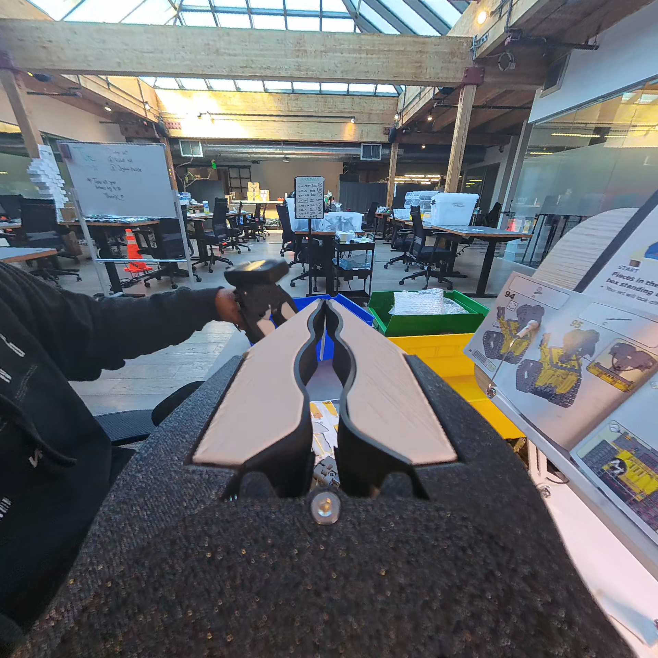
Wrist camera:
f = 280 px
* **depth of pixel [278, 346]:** 0.10 m.
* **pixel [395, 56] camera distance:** 4.32 m.
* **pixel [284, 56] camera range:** 4.17 m.
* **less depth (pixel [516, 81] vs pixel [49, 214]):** Pixel [49, 214].
